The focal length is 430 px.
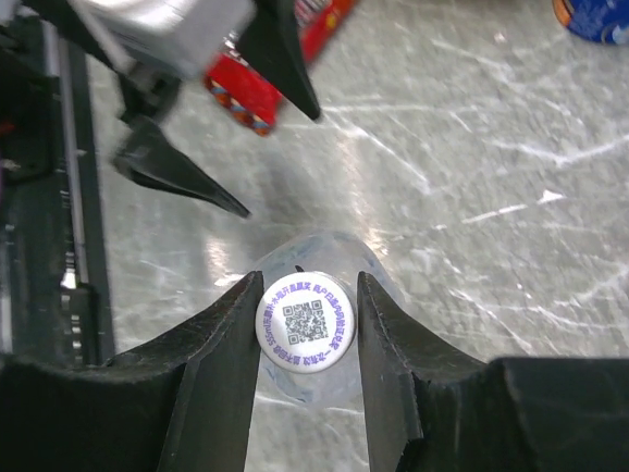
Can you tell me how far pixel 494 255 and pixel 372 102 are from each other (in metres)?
0.19

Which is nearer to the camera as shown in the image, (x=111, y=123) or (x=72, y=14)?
(x=72, y=14)

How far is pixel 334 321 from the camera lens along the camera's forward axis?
0.13 meters

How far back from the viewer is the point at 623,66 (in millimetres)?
414

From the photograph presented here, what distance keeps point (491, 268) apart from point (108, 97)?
0.42 metres

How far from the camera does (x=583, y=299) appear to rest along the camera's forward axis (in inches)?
14.28

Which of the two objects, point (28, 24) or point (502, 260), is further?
point (28, 24)

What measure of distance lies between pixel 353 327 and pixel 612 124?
41.2cm

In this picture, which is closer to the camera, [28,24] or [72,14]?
[72,14]

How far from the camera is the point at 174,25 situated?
136 mm

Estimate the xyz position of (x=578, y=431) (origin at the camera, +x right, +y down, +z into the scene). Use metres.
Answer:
(0.019, 0.014, 0.030)

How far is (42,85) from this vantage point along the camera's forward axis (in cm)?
45.8

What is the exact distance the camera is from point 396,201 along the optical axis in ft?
1.31

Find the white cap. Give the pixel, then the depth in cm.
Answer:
(307, 324), 12.6 cm

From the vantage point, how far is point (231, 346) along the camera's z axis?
97 millimetres

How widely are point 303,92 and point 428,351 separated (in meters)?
0.24

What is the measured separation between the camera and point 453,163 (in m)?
0.40

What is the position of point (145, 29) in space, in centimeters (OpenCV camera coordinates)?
(-5.5, -6.7, 13.9)
